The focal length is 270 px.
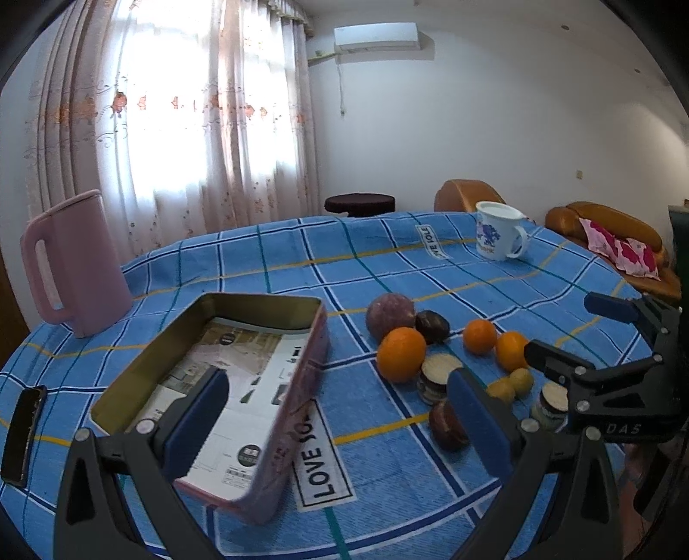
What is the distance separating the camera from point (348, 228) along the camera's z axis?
0.463m

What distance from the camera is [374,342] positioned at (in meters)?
0.259

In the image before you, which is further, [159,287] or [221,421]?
[159,287]

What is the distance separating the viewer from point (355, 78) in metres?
1.911

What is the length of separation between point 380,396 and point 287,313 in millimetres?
127

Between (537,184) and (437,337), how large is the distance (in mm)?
2785

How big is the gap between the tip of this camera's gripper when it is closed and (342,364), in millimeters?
109

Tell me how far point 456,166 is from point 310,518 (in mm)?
2669

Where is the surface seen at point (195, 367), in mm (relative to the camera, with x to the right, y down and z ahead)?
(-143, 73, 231)

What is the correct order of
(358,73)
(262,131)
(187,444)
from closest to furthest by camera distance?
(187,444) < (262,131) < (358,73)

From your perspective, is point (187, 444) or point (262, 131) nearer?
point (187, 444)

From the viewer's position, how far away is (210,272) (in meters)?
0.409

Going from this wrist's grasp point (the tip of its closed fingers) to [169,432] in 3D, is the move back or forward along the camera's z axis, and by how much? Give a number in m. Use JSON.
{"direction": "back", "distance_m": 0.070}

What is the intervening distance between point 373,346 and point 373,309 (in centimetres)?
3.8

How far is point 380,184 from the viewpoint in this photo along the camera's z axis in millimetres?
2388

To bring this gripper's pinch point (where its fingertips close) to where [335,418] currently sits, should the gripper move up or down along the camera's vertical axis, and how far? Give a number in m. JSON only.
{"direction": "down", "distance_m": 0.058}

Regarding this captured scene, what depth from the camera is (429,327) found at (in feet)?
0.802

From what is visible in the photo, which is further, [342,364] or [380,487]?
[342,364]

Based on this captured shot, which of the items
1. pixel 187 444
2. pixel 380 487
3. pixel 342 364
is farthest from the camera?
pixel 342 364

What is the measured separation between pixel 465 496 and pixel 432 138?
2.639m

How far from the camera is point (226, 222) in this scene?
52.73 inches

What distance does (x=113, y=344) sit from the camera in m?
0.252

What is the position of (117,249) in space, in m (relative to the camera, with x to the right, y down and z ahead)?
(-0.848, -0.174, 0.745)

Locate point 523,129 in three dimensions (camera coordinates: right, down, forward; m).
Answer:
(1.828, -1.621, 1.698)

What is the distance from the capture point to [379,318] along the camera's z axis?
240mm

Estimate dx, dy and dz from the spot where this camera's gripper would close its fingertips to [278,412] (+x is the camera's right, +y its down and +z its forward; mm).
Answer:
(-33, 33, 8)

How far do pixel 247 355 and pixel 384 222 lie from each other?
350 mm
